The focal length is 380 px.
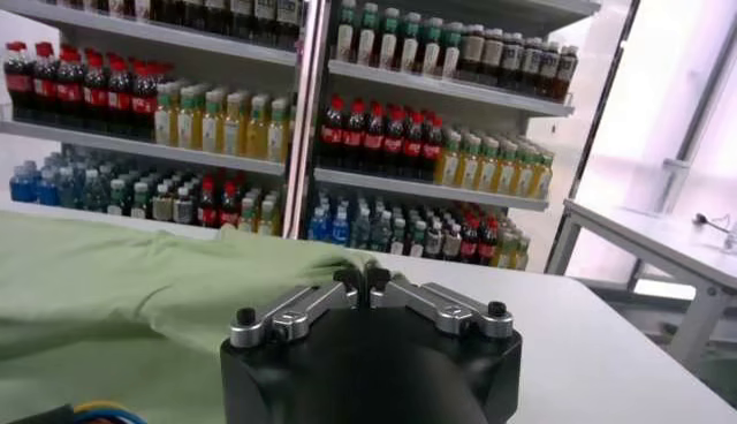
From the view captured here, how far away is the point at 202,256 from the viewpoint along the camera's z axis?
1.467ft

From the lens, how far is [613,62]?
1208mm

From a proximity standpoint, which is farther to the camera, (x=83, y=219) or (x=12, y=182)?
(x=12, y=182)

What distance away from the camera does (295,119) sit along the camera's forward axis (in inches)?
45.73

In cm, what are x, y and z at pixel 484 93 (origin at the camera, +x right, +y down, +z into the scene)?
(37.5, -41.3, 128.2)

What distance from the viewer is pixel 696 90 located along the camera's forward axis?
197.8 cm

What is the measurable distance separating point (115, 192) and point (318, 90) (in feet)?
2.539

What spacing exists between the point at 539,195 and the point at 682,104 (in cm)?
127.0

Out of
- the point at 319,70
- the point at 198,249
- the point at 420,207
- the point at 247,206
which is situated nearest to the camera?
the point at 198,249

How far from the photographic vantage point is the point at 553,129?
1522mm

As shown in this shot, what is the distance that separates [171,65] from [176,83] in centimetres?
16.8

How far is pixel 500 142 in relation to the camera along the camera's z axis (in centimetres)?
139.3

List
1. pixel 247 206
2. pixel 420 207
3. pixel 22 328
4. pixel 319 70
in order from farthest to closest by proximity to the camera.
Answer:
pixel 420 207 → pixel 247 206 → pixel 319 70 → pixel 22 328

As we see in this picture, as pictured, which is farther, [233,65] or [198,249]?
[233,65]

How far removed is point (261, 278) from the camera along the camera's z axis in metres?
0.404

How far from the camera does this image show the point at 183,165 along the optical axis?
1506mm

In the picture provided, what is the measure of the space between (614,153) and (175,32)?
2134mm

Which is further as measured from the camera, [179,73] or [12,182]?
[179,73]

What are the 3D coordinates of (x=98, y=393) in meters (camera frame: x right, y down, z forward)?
(-0.184, 0.118, 0.253)

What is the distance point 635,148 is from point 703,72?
1.547 feet

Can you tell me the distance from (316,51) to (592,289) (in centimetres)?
213.7

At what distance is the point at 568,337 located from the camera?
0.426 m

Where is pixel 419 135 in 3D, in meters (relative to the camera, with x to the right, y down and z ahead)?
(0.163, -0.283, 1.331)
